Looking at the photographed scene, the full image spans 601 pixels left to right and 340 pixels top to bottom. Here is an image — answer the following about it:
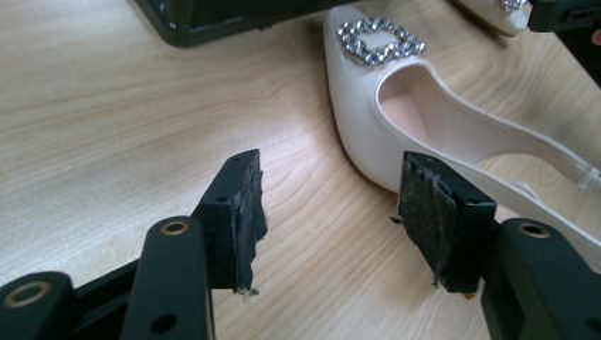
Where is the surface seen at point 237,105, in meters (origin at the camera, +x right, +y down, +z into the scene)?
(-0.038, -0.039, 0.184)

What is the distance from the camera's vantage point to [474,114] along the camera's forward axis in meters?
0.190

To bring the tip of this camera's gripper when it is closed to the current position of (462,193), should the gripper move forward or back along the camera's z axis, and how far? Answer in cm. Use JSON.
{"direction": "back", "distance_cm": 3.6}

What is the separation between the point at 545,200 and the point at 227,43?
298 millimetres

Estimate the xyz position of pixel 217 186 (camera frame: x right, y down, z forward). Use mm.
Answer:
(-22, 4, 82)

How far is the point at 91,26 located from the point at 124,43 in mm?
18

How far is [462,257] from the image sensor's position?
76 mm

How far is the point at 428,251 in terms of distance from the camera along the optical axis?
0.089 m

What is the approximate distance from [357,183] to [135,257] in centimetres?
13.0

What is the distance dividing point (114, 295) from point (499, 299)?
84 millimetres

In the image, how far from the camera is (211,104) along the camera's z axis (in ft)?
0.582

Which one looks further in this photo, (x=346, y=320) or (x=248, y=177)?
(x=346, y=320)

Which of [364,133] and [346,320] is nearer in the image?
[346,320]

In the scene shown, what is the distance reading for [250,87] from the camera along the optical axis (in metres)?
0.193

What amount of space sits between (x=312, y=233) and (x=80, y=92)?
13.8 cm

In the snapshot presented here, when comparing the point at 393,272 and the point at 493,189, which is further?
the point at 393,272

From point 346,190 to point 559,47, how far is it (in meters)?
0.448

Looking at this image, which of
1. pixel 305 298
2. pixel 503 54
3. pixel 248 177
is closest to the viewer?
pixel 248 177

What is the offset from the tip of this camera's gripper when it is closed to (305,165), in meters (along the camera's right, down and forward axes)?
(-0.007, -0.005, 0.076)

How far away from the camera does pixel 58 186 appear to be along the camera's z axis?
132mm

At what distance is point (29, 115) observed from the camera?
0.454 feet

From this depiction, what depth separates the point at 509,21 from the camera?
1.074ft

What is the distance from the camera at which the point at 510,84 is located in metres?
0.331

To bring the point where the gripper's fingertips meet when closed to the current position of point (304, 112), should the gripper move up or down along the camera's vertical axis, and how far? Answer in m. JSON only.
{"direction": "up", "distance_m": 0.040}

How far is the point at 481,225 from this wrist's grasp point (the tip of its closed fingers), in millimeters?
52

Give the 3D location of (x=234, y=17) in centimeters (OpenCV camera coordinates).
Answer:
(-4.2, -9.7, 19.4)

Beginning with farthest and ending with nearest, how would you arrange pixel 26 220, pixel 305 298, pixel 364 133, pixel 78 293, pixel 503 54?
pixel 503 54, pixel 364 133, pixel 305 298, pixel 26 220, pixel 78 293
